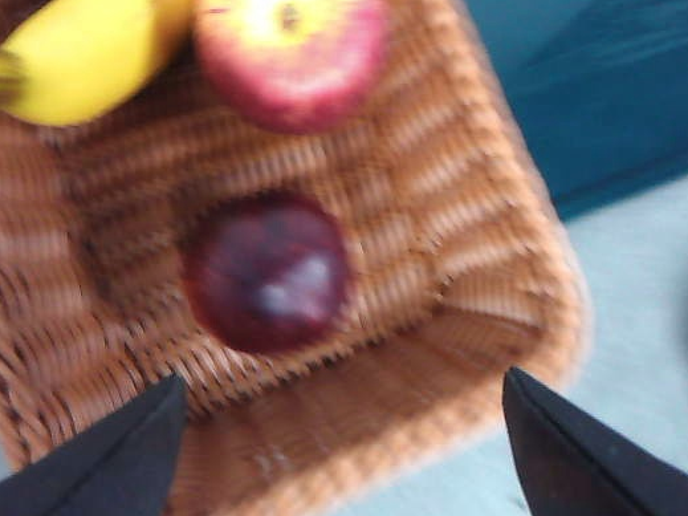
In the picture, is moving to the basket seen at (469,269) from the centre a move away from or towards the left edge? Away from.
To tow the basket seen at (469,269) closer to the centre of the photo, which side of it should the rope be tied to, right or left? Left.
